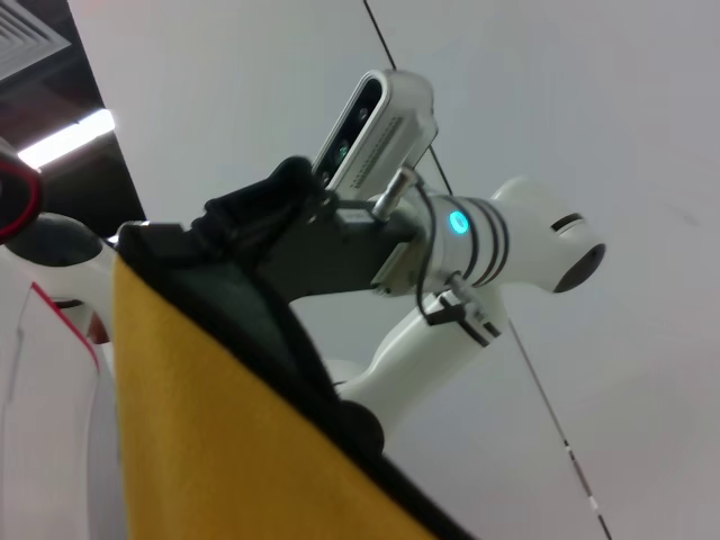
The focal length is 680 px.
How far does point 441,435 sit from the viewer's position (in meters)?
0.82

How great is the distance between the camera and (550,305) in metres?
0.79

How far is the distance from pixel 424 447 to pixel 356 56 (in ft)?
1.65

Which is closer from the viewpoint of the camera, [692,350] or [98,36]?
[692,350]

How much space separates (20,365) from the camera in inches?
14.40

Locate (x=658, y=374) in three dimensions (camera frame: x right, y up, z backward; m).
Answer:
(0.321, -0.113, -0.759)

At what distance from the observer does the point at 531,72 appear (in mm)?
828

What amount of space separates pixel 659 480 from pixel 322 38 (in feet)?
2.21

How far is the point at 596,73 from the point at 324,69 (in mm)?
339

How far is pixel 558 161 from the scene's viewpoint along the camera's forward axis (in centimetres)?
80.5

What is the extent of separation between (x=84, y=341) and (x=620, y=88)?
649 mm

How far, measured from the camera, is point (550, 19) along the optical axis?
2.729 feet

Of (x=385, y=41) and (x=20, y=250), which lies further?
(x=385, y=41)

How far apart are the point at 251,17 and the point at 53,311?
0.63 meters

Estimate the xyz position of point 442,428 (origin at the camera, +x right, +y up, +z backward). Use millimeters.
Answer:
(90, -187, -817)

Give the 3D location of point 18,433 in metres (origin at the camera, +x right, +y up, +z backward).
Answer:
(-0.174, -0.081, -0.343)

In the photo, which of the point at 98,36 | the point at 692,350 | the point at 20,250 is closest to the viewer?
the point at 20,250

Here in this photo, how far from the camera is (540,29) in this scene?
833 mm

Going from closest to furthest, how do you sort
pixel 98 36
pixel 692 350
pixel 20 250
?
pixel 20 250 < pixel 692 350 < pixel 98 36

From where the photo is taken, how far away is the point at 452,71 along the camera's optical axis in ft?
2.80

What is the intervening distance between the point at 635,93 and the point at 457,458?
0.47 metres

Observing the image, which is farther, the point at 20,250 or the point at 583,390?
the point at 583,390

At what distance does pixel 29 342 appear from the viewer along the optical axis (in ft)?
1.25
